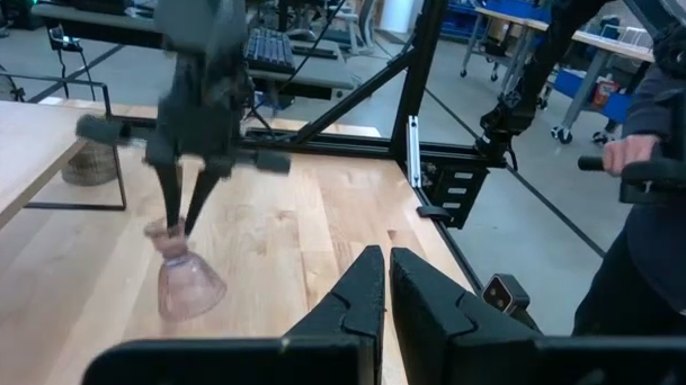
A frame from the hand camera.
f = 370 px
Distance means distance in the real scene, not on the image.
- the point at [517, 17] to the point at [397, 155] straight line: 443.9 cm
- the point at [212, 258] depth: 46.9 cm
- the point at [412, 157] depth: 74.9 cm
- camera proximity the point at [184, 310] vs the point at [27, 233]: the point at [184, 310]
- est. distance the point at [184, 310] to the point at [8, 18]: 477.9 cm
- nearest to cam (the point at [397, 155]|the point at [517, 17]): the point at [397, 155]
- the point at [8, 18] depth estimate: 357.0 cm
- the point at [412, 157] distance from the point at [212, 258]: 44.7 cm
